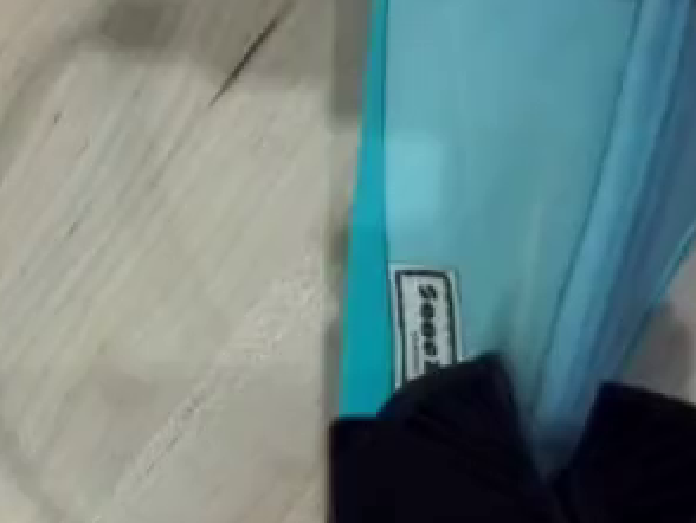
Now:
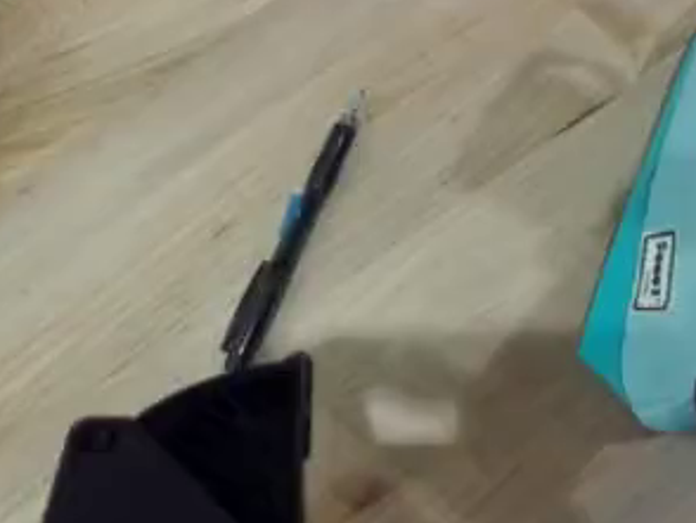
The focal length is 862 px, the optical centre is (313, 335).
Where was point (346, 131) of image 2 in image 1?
out of view
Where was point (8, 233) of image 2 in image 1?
out of view
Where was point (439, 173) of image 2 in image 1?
[62, 213]
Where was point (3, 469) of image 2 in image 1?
out of view
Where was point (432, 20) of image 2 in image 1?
out of view
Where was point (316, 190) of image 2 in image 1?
out of view
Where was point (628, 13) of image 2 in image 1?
out of view
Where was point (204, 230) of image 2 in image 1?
out of view
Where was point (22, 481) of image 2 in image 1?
out of view
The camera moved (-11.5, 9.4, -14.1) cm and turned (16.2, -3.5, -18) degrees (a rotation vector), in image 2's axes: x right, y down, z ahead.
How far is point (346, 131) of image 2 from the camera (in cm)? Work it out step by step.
In image 1: out of view, so can't triangulate
Depth by eye ≈ 40.5 cm
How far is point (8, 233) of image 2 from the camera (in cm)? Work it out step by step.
In image 1: out of view, so can't triangulate
Depth by eye ≈ 42.6 cm
